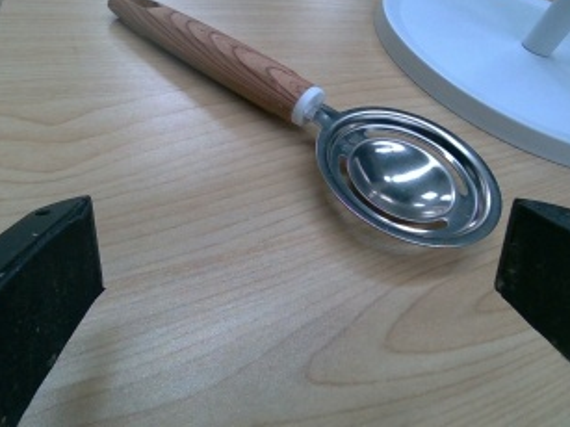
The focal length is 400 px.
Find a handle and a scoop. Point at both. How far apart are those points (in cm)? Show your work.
Handle: pixel (244, 69), depth ≈ 17.0 cm
Scoop: pixel (405, 173), depth ≈ 15.5 cm
Difference in the image plane ≈ 7.7 cm
Depth difference = 17.0 - 15.5 = 1.5 cm
Total distance = √(difference in the image plane² + depth difference²) = √(7.7² + 1.5²) = 7.8 cm
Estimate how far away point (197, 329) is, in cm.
11.4
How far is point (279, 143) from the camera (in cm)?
16.9
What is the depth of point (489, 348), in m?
0.127
